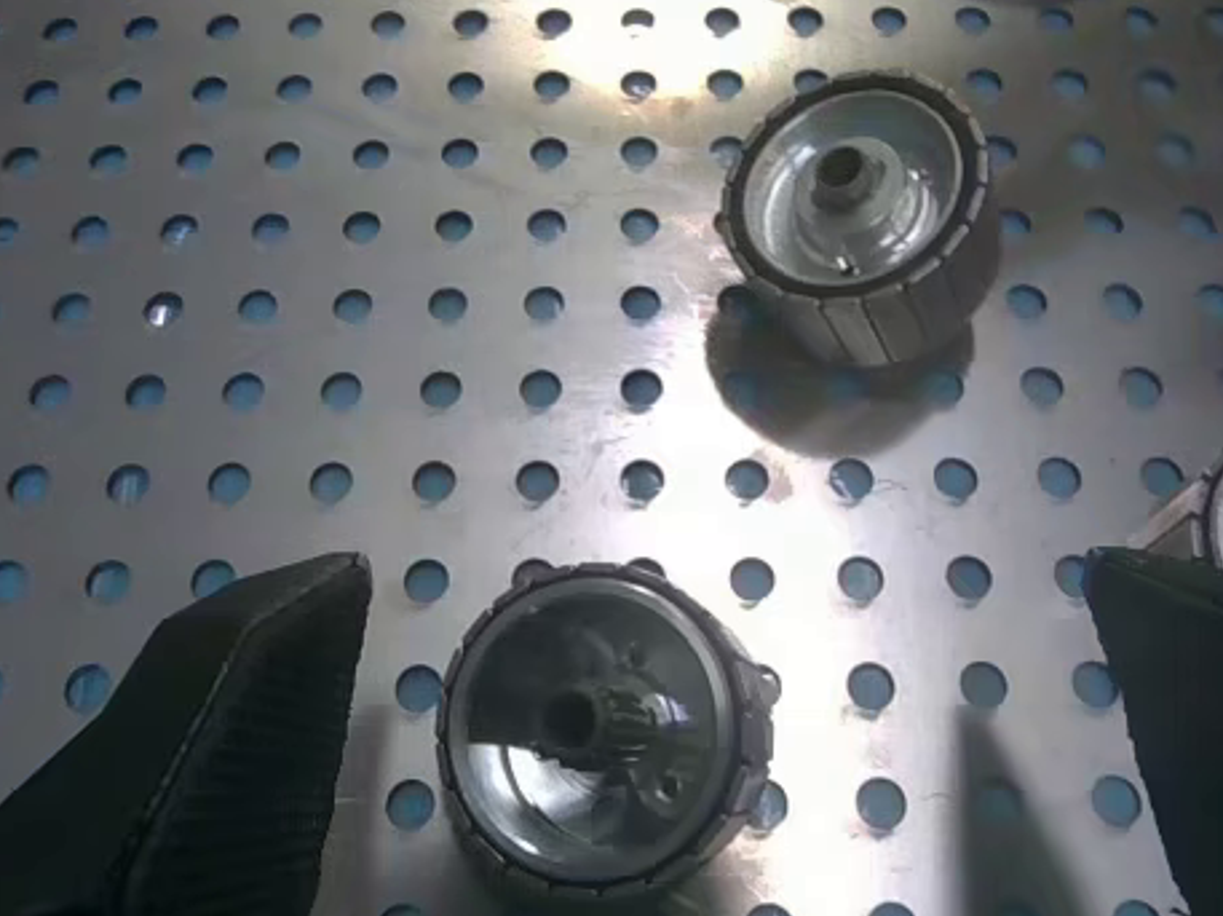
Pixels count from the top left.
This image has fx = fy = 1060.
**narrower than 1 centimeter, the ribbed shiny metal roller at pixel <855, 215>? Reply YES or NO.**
NO

